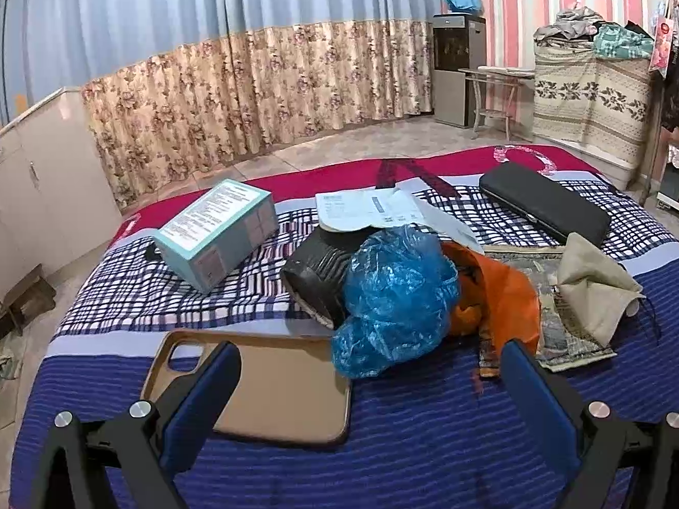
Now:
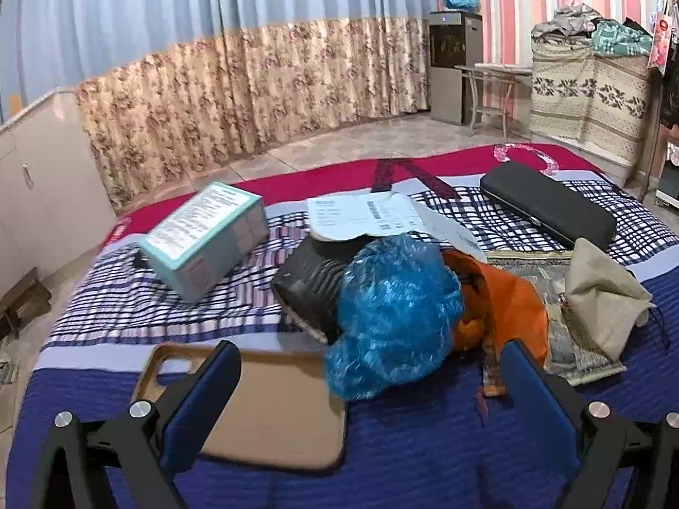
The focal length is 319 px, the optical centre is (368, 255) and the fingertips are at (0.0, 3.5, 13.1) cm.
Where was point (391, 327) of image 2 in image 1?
[393, 309]
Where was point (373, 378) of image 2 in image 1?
[377, 357]
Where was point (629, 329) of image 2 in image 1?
[619, 318]
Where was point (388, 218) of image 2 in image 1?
[391, 212]
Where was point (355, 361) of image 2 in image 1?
[360, 341]
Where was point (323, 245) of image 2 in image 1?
[330, 235]
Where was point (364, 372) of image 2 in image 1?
[368, 351]
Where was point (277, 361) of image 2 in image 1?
[285, 345]
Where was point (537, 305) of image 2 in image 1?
[530, 295]
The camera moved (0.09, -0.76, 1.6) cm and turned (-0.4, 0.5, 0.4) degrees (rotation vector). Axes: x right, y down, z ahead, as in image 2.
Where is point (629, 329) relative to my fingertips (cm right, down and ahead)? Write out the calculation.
In image 1: (619, 318)
Lens distortion: too large to triangulate
Estimated depth ≈ 15.0 cm
Right of the camera ≈ 16.9 cm
Down from the camera ≈ 4.8 cm
Offset = (right, down, depth) − fingertips = (16.9, 4.8, 15.0) − (0.0, 3.5, 13.1) = (16.9, 1.3, 1.9) cm
Would the fingertips close on that exact spot? no
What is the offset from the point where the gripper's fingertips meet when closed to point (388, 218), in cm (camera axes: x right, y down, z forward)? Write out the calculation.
In image 1: (391, 212)
Lens distortion: small
With the camera's turn undone = (391, 212) rotated by (0.4, -0.5, -0.4) degrees = (388, 210)
Shift in y = 210 − 218 = -8 px, too small to triangulate
Estimated depth ≈ 20.7 cm
Right of the camera = (x − centre x) × depth ÷ focal length = (388 − 368) × 20.7 ÷ 319 = 1.3 cm
Down from the camera = (y − centre y) × depth ÷ focal length = (218 − 255) × 20.7 ÷ 319 = -2.4 cm
Offset = (right, down, depth) − fingertips = (1.3, -2.4, 20.7) − (0.0, 3.5, 13.1) = (1.3, -5.9, 7.6) cm
Would the fingertips close on that exact spot? no
